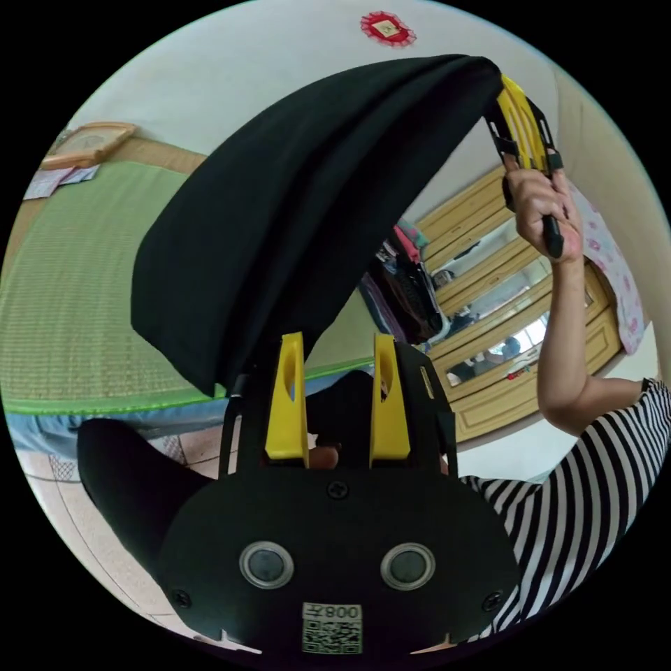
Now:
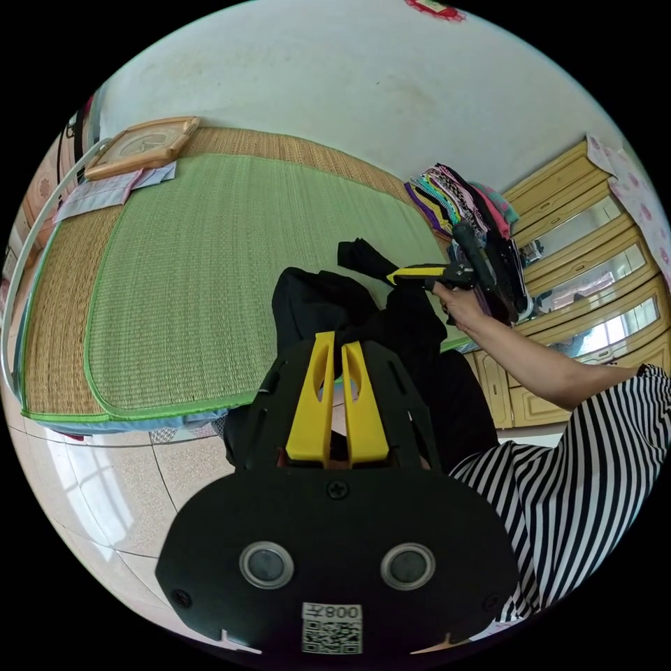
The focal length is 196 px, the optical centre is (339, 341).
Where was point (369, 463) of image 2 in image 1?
on the gripper
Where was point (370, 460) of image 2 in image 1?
on the gripper
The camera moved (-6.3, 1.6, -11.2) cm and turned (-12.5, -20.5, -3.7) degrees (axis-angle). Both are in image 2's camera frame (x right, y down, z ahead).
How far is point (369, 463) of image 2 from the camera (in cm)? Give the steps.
Same point in image 1: it moves with the camera, so can't triangulate
Estimated depth ≈ 6.2 cm
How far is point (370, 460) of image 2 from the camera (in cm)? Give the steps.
Same point in image 1: it moves with the camera, so can't triangulate
Estimated depth ≈ 6.2 cm
